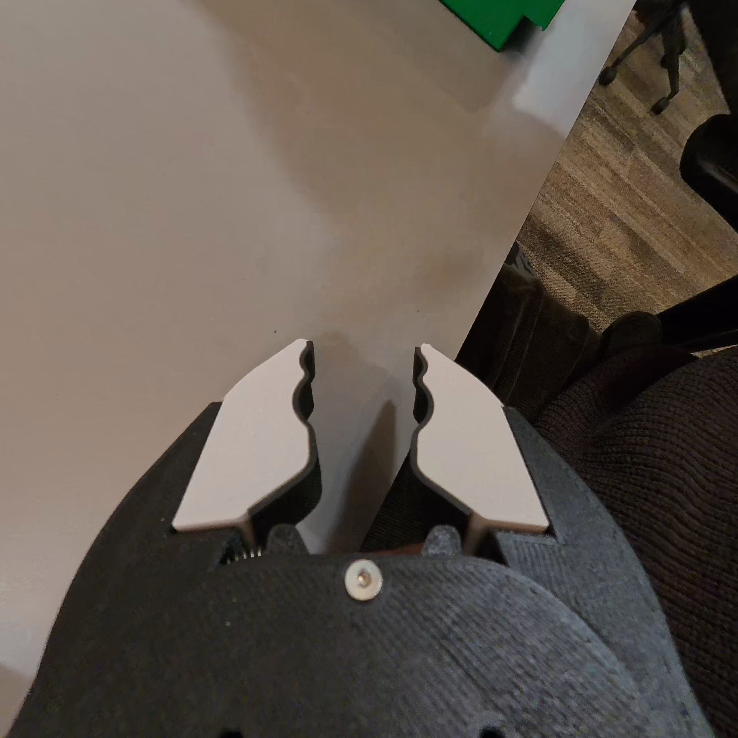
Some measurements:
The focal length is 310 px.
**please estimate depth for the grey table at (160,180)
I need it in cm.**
14.3 cm

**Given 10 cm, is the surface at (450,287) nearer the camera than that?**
No

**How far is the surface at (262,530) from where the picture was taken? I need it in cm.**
6.5 cm

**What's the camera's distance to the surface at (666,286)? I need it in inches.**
55.8 in

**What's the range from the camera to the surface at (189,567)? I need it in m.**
0.055 m

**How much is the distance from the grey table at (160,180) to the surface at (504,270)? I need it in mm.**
259 mm

